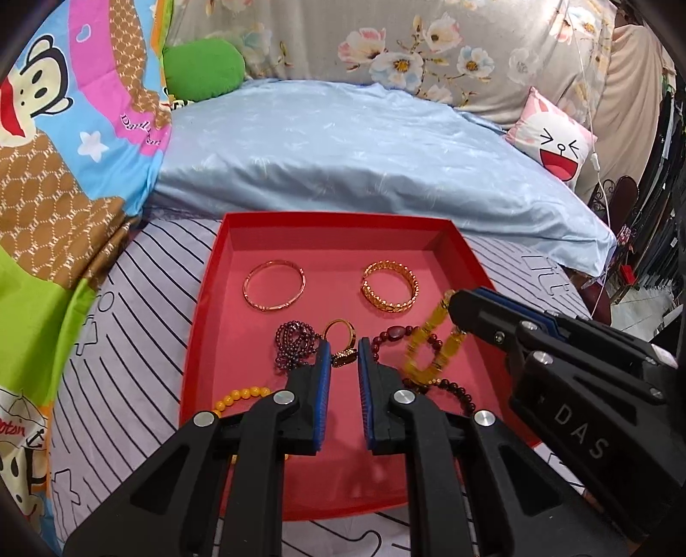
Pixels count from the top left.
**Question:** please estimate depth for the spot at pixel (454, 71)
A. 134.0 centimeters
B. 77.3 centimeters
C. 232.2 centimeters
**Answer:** B

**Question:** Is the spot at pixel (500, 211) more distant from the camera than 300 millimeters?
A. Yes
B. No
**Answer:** A

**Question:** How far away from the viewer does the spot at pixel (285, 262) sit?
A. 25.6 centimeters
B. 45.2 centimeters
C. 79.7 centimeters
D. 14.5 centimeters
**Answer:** A

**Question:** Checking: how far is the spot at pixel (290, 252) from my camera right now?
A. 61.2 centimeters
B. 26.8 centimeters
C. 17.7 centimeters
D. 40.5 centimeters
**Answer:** B

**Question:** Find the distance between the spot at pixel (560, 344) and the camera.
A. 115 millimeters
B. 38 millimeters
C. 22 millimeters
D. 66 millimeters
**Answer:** D

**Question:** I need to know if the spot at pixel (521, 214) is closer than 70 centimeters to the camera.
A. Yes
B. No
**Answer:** A

